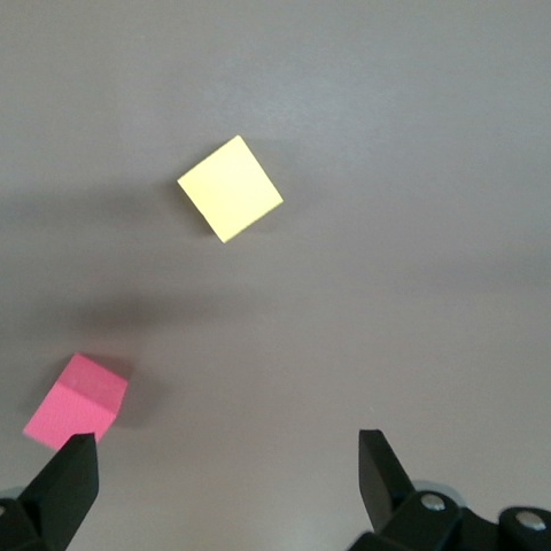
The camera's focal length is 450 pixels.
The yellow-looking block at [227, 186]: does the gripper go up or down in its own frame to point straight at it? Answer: up
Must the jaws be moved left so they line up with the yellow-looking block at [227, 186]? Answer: yes
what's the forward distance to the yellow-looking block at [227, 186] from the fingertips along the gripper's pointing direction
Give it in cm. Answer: 20.2 centimetres
